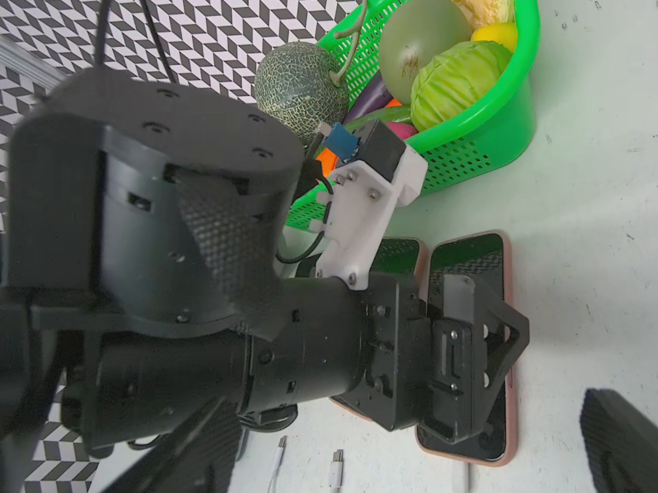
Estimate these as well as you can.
* **end effector to the phone at [472, 253] axial:** 16.6 cm
* **the phone at [472, 253] horizontal offset from tool tip:** 7.3 cm right
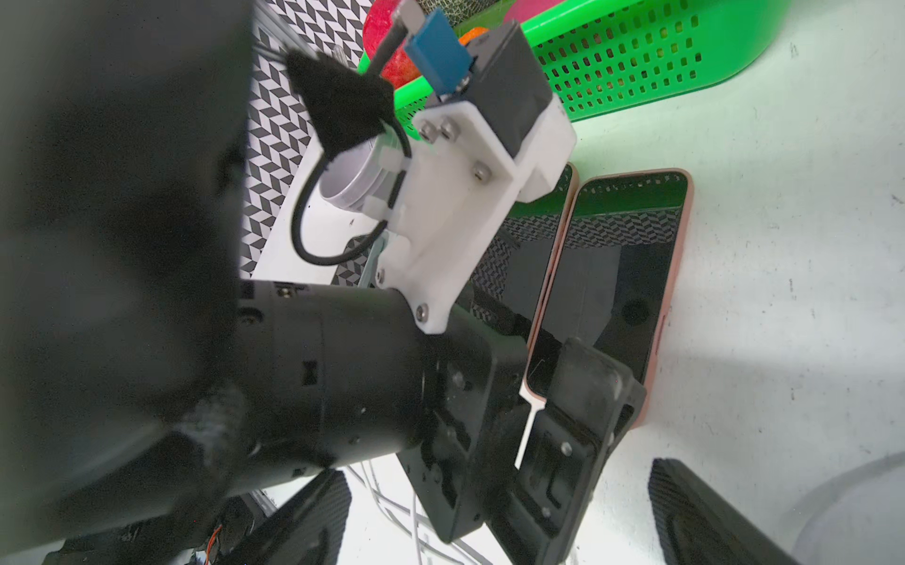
* **end effector to the pink-cased black phone at [617, 273] axial:** 11.0 cm
* **the pink-cased black phone at [617, 273] horizontal offset from tool tip:** 8.5 cm right
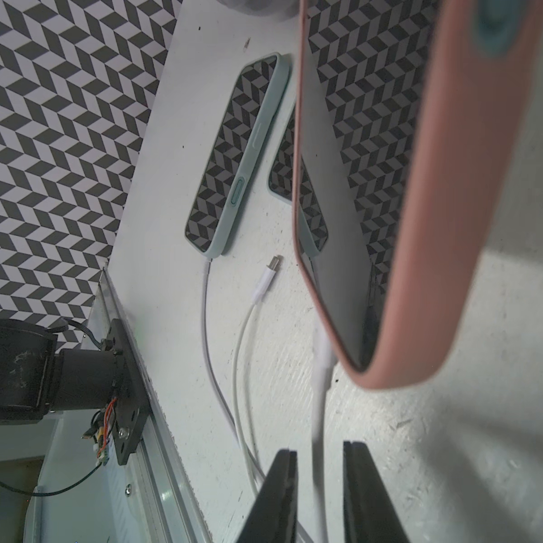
* **end effector to the loose white connector at [270, 268] axial:** 11.1 cm
* **the loose white connector at [270, 268] horizontal offset from tool tip:** 1.5 cm left
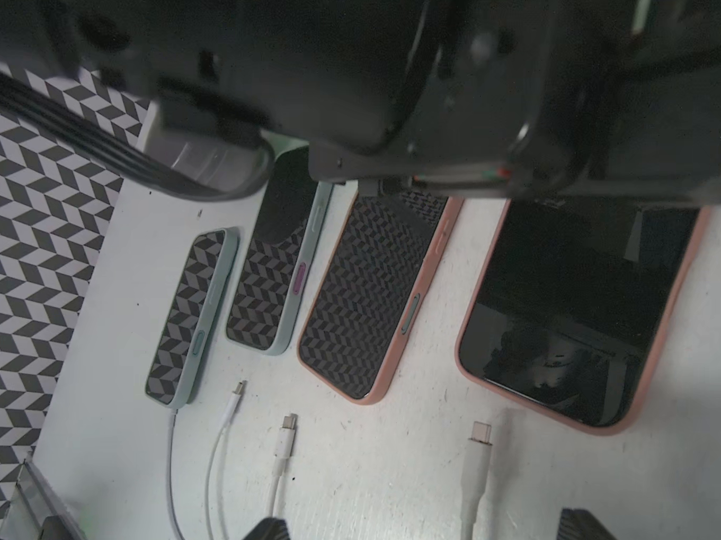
* **end effector to the phone at [578, 312] axial:** 5.9 cm
* **the phone at [578, 312] horizontal offset from tool tip:** 6.7 cm right
